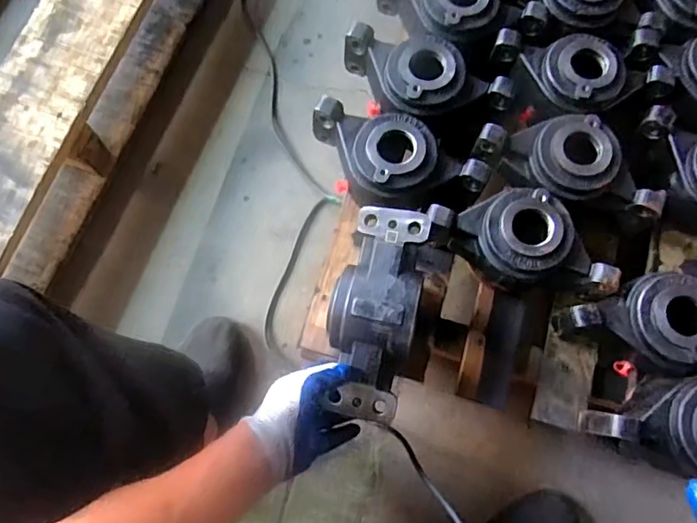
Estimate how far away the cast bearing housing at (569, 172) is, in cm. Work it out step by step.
Edges: (494, 153), (666, 194)
Physical size ≈ 21.8 cm
Size in the image = sqrt((666 - 494)^2 + (194 - 153)^2) = 177 px
Focal length ≈ 530 px
Depth = focal length * physical size / size in the image = 530 * 21.8 / 177 = 65.3 cm
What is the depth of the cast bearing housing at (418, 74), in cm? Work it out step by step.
Edges: (344, 61), (512, 92)
Physical size ≈ 22.2 cm
Size in the image = sqrt((512 - 344)^2 + (92 - 61)^2) = 171 px
Depth = focal length * physical size / size in the image = 530 * 22.2 / 171 = 68.8 cm
